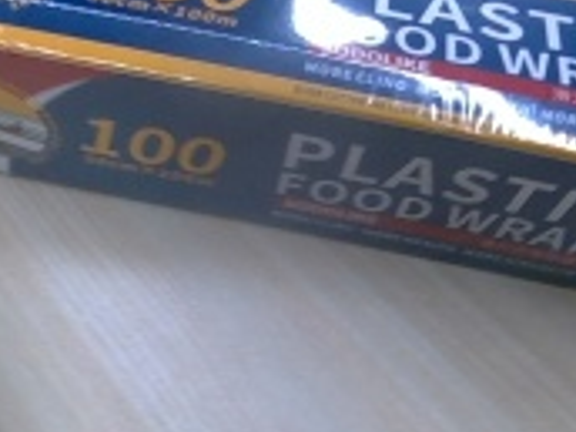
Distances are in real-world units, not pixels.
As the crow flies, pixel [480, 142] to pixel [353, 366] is 6.4 centimetres.
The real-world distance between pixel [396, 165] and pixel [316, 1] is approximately 4.4 centimetres.
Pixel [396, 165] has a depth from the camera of 17.6 centimetres.
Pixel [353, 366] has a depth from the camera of 18.7 centimetres.
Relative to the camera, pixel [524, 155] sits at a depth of 16.8 centimetres.
